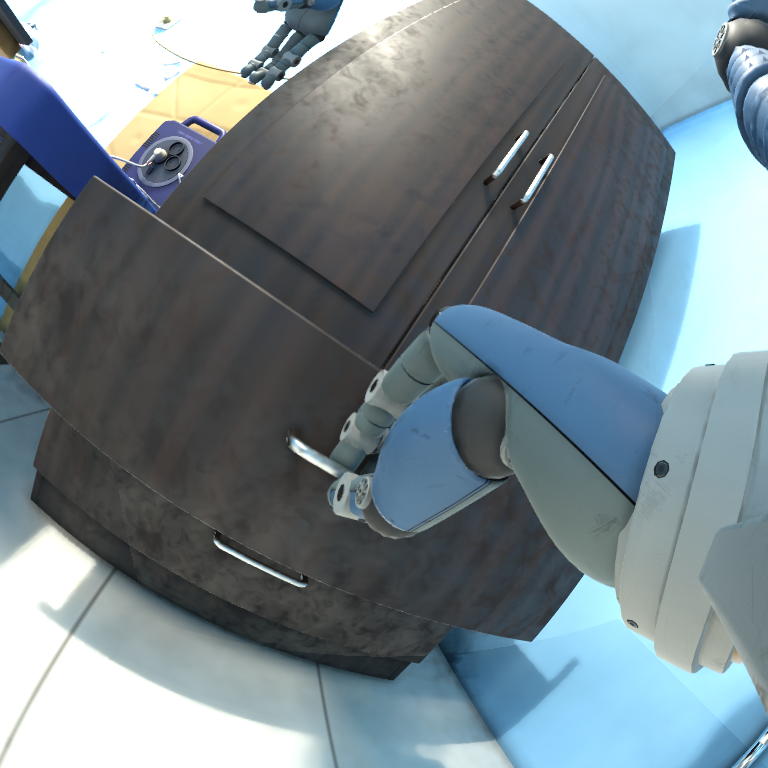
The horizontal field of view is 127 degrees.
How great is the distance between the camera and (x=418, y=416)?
0.423ft

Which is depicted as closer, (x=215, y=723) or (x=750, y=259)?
(x=215, y=723)

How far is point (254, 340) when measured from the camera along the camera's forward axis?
269 millimetres

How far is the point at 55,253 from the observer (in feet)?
0.681

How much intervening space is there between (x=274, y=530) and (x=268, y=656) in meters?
0.388

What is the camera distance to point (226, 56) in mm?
698

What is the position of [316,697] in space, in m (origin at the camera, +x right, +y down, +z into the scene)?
(-0.113, 0.524, 0.405)

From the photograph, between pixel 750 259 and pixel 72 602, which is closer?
pixel 72 602

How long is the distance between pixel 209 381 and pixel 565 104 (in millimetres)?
851

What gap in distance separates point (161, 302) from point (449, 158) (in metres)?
0.452

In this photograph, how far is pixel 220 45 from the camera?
0.683 meters

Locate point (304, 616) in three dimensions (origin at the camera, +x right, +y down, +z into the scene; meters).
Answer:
(-0.128, 0.373, 0.461)

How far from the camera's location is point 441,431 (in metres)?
0.119

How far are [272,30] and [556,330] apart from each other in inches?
53.37

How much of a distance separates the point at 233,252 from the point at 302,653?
0.667m

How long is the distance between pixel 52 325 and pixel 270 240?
0.920 ft

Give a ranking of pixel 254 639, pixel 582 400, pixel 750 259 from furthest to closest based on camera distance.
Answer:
pixel 750 259
pixel 254 639
pixel 582 400

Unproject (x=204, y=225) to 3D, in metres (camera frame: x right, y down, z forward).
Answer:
(-0.236, -0.209, 0.382)

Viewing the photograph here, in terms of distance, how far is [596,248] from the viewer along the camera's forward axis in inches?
21.12

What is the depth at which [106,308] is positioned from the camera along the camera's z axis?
231 mm

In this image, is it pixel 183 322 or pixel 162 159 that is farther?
pixel 162 159

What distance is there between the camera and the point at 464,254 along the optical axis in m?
0.475

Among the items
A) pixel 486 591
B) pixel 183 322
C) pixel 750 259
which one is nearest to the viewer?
pixel 183 322
